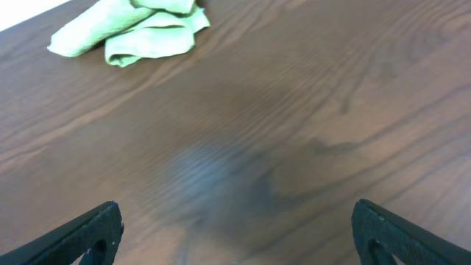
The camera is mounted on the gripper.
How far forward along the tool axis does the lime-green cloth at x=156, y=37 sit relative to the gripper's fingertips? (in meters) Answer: 0.295 m.
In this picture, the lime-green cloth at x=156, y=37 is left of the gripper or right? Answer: Left.
